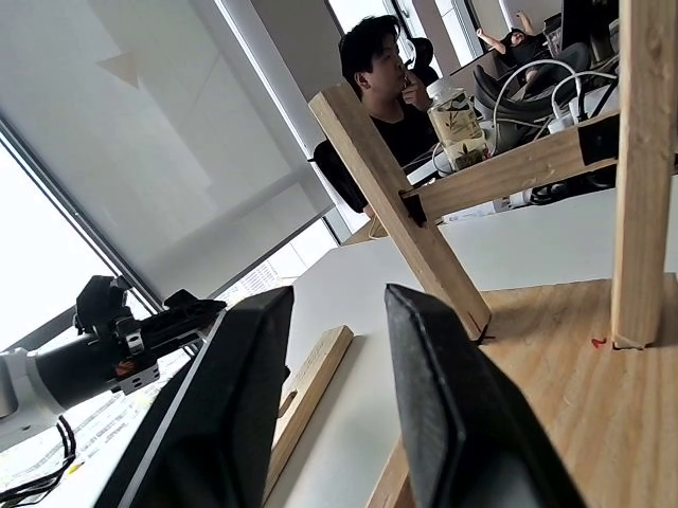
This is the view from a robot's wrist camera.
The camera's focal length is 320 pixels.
[request] Which sits in front relative to the camera, point (643, 65) or point (593, 376)? Answer in JSON.
[reply] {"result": "point (643, 65)"}
[request] Which sits in front relative to the camera, point (272, 403) or point (369, 387)? Answer in JSON.
[reply] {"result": "point (272, 403)"}
[request] Which sits in front relative to the camera, point (285, 336) or point (553, 428)? Answer in JSON.
[reply] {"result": "point (285, 336)"}
[request] More than 0.1 metres between the camera and point (366, 180)? Answer in JSON.
[reply] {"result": true}
